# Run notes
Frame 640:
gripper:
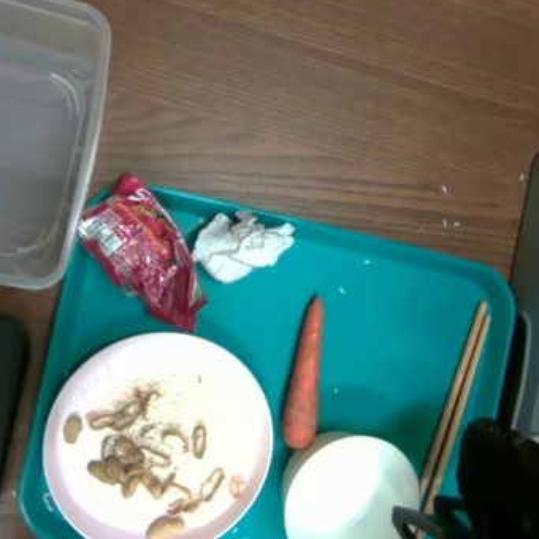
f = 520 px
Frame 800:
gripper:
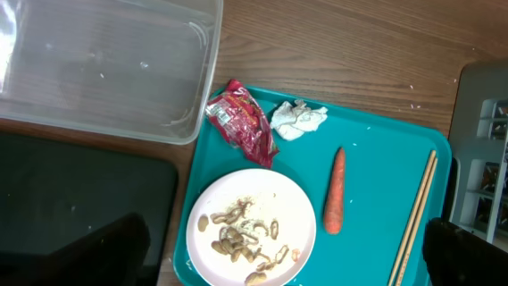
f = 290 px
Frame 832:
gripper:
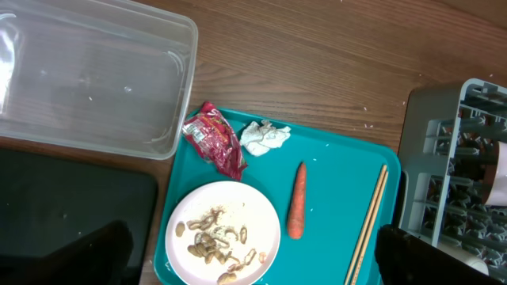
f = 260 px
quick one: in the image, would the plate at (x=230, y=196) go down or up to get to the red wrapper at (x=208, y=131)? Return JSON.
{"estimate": "up"}

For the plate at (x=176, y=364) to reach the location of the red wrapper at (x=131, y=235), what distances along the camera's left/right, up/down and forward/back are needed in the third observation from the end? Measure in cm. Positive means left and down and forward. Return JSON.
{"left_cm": 3.5, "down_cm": -10.6, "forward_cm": -2.2}

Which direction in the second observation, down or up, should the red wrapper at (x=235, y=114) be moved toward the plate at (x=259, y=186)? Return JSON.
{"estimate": "down"}

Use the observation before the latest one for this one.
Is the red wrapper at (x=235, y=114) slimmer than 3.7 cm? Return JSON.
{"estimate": false}

